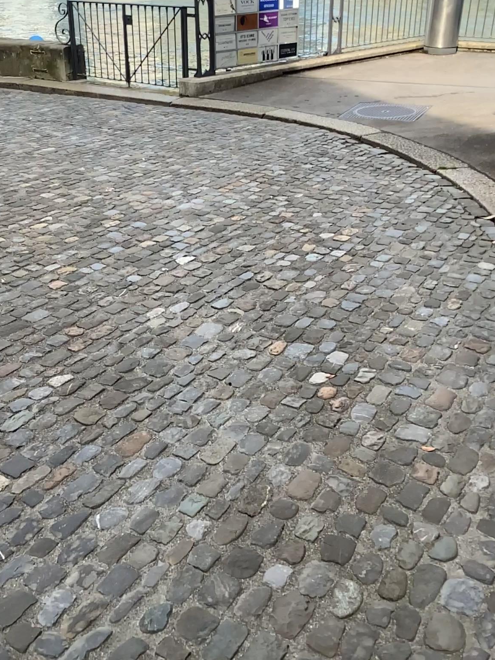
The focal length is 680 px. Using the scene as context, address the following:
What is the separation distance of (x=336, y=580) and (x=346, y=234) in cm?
276

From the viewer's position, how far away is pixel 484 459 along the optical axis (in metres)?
2.30

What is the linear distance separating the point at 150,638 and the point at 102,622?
0.43ft

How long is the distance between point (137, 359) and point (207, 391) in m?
0.39

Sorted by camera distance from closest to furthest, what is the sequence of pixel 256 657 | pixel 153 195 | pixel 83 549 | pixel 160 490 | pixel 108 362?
pixel 256 657 → pixel 83 549 → pixel 160 490 → pixel 108 362 → pixel 153 195

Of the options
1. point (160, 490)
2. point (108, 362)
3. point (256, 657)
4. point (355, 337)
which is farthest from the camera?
point (355, 337)

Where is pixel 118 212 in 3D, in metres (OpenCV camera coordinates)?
(-0.87, -0.80, 4.59)

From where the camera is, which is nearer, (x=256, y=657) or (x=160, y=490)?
(x=256, y=657)

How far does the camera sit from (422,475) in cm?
223

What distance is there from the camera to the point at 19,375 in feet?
8.95

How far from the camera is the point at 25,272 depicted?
3.69m

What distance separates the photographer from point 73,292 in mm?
3463

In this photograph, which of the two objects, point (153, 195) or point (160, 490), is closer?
point (160, 490)

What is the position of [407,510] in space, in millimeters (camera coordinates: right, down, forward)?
(486, 550, 2084)

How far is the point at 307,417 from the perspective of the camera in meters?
2.52

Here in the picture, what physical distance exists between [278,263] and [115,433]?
1733 millimetres

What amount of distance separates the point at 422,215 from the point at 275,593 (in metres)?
3.40

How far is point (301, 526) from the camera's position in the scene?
6.61 feet

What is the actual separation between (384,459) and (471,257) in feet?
6.79

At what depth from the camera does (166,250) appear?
3973 mm

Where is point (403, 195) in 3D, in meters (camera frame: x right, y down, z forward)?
(1.14, -0.98, 5.03)

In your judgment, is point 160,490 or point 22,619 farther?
point 160,490

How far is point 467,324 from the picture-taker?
3.21 m
